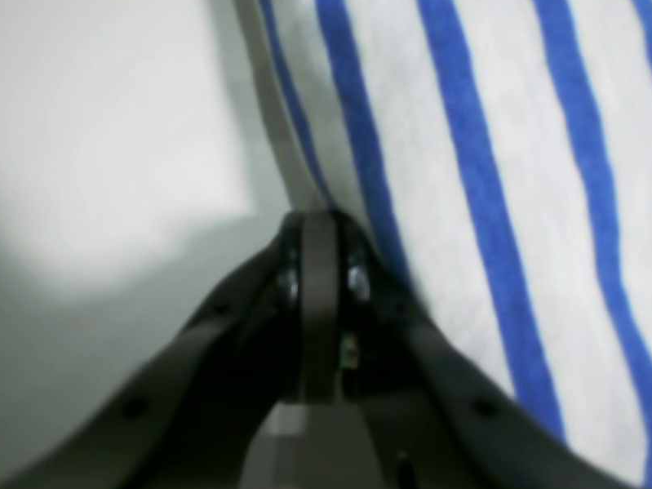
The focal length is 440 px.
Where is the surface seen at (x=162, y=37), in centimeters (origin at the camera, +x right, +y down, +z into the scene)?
(-4.0, -5.1, 10.9)

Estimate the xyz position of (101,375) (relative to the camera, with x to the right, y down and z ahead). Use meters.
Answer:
(-0.056, 0.033, 0.109)

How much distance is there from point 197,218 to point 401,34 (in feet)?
0.216

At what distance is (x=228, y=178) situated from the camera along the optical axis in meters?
0.111

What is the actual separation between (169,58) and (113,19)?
1.7 cm

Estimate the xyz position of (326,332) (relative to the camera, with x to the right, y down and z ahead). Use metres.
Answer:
(0.000, 0.019, 0.097)

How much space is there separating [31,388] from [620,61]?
0.174 metres

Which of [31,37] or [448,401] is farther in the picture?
[31,37]

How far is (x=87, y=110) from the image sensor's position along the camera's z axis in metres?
0.107

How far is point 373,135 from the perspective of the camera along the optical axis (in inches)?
4.15

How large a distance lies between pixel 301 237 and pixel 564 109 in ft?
0.248

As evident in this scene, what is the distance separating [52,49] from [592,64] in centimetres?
13.7

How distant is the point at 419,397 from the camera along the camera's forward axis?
0.070 m

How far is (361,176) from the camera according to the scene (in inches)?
4.21

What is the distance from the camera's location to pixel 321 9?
0.341 feet

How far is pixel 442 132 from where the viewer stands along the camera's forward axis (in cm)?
10.6

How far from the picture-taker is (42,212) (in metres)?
0.107

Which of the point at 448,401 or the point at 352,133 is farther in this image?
the point at 352,133

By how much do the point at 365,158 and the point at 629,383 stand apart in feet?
0.287

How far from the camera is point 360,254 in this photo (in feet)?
0.323

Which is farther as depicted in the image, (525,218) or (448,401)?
(525,218)
